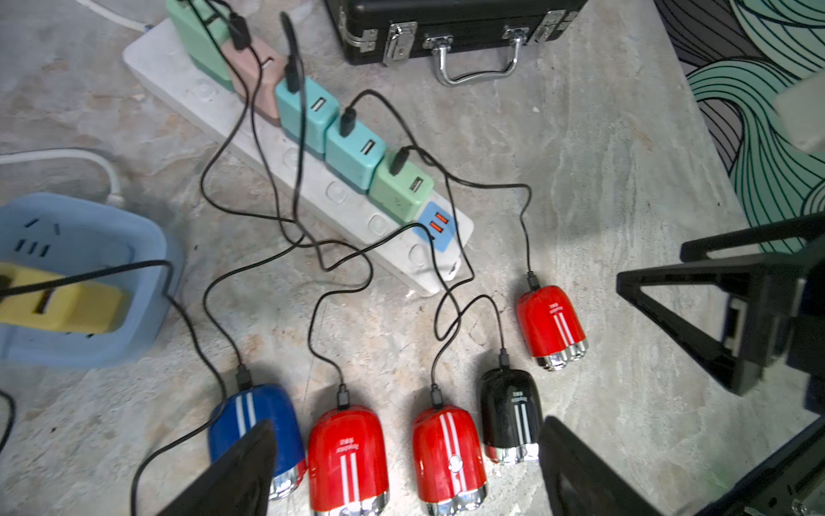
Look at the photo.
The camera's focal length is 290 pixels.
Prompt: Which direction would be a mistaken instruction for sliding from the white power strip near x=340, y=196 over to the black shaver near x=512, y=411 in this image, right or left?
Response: Left

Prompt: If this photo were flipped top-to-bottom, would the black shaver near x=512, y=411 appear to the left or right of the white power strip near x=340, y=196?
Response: Right

